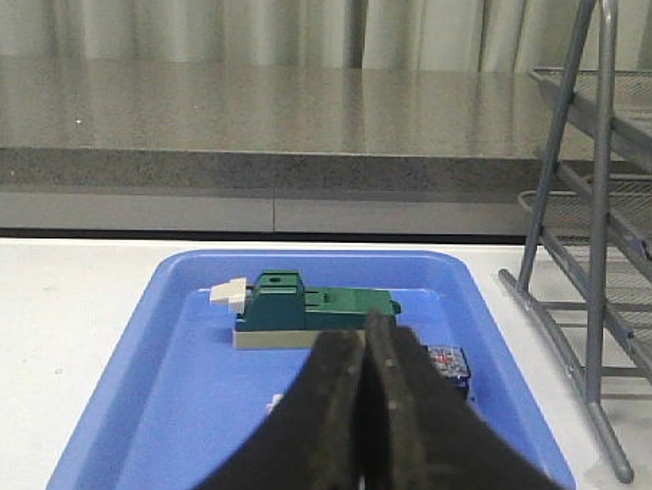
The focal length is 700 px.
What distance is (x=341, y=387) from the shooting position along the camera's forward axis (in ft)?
0.321

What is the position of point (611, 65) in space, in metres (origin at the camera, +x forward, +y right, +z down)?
(0.411, 0.171, -0.108)

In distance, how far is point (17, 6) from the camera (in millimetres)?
1214

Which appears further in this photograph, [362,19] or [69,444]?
[362,19]

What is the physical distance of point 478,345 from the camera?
494mm

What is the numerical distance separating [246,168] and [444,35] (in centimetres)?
66.0

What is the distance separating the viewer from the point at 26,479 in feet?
1.331

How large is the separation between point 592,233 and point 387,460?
38.0 cm

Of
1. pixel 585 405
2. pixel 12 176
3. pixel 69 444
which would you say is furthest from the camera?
pixel 12 176

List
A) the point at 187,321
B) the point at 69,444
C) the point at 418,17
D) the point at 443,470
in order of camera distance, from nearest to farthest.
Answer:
1. the point at 443,470
2. the point at 69,444
3. the point at 187,321
4. the point at 418,17

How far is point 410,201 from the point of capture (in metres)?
0.722

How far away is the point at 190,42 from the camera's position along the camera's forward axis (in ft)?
4.124

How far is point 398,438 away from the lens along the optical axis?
0.082 metres

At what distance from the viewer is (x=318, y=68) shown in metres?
1.248

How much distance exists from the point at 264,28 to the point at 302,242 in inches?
24.96

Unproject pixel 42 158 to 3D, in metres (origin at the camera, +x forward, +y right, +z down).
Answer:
(0.696, -0.273, -0.084)

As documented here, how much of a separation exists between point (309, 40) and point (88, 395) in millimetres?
941

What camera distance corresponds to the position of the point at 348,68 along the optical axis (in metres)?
1.257

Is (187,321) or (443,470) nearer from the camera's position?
(443,470)

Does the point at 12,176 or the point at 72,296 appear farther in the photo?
the point at 12,176

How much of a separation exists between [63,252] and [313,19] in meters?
0.739

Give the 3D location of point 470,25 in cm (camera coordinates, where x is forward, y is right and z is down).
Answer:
(121.1, 25.3, -38.5)

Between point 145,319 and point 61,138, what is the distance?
30.1 centimetres
